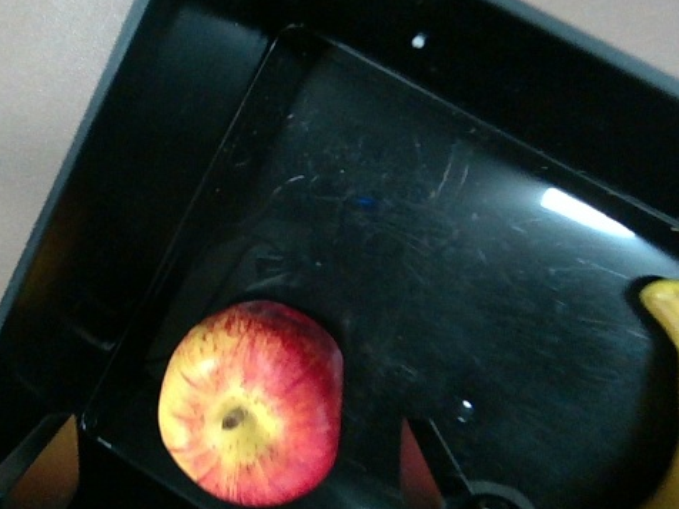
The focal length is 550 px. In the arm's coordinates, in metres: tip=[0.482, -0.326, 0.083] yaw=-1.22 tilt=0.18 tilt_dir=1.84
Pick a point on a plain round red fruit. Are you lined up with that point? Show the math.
Plain round red fruit: pixel (251, 385)
Spot straight below the gripper: (256, 424)
Error right in the image ≈ -0.002 m
Error up in the image ≈ 0.013 m
Image right, in the arm's axes = (cos(yaw), sin(yaw)) = (cos(-1.22), sin(-1.22)) = (0.344, -0.939)
Image up, in the arm's axes = (-sin(yaw), cos(yaw)) = (0.939, 0.344)
Move = error right × image right + error up × image up = -0.002 × (0.344, -0.939) + 0.013 × (0.939, 0.344) = (0.012, 0.006) m
New position = tip + move = (0.482, -0.326) + (0.012, 0.006) = (0.494, -0.320) m
Length of the move = √(0.012² + 0.006²) = 0.013 m
Lined up (within 0.02 m)? 0.013 < 0.02, so yes
